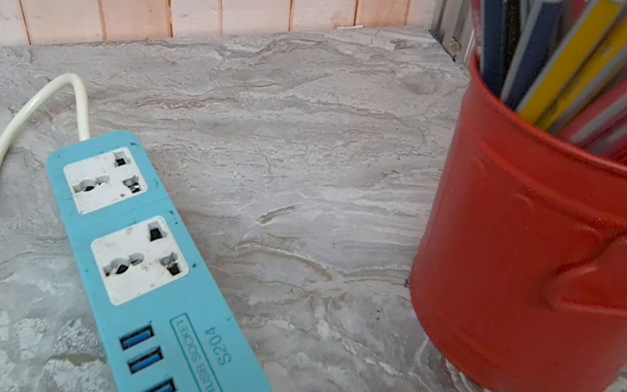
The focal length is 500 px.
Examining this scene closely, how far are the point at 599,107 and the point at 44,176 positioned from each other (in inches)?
11.46

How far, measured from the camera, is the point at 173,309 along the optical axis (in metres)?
0.200

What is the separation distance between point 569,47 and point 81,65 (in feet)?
1.214

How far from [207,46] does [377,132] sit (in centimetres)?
17.9

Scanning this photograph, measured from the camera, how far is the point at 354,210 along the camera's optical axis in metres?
0.299

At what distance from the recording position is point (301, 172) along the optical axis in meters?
0.318

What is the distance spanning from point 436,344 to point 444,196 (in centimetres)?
6.6

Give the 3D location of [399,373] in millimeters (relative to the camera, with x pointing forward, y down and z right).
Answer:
(230, 71, 36)

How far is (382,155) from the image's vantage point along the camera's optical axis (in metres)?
0.338

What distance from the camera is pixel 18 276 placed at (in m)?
0.242

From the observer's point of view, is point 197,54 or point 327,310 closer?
point 327,310

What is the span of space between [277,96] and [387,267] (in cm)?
16.5

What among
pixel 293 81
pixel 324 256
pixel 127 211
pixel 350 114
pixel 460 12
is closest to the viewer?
pixel 127 211

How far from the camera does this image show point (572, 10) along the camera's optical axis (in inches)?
5.45

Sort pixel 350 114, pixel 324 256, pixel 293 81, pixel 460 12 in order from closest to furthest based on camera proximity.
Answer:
1. pixel 324 256
2. pixel 350 114
3. pixel 293 81
4. pixel 460 12

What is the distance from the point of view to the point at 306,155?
0.331m

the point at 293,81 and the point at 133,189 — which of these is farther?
the point at 293,81

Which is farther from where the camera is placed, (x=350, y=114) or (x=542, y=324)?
(x=350, y=114)

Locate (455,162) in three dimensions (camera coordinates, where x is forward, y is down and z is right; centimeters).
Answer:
(20.3, -1.3, 5.4)

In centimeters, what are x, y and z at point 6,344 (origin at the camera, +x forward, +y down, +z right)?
(21.6, 6.3, -14.0)

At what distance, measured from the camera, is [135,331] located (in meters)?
0.192

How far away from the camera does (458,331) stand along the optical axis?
0.226 metres

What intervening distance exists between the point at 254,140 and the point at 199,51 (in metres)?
0.129
